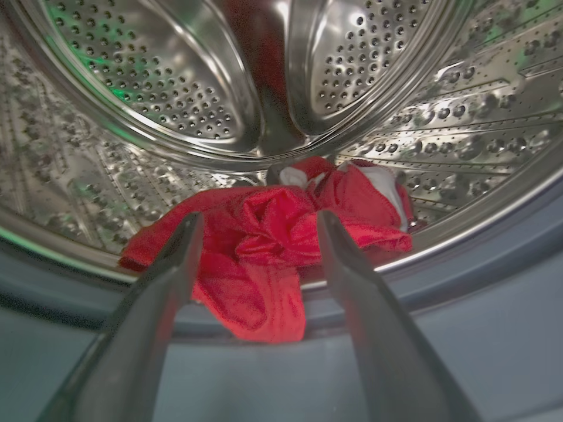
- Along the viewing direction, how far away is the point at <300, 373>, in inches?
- 5.6 in.
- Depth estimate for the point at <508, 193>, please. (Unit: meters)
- 0.153 m.
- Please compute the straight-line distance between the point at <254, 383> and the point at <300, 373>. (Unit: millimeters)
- 23 mm.
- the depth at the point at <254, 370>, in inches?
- 5.6 in.
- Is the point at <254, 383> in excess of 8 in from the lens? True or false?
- False.
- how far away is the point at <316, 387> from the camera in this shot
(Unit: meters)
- 0.135 m.
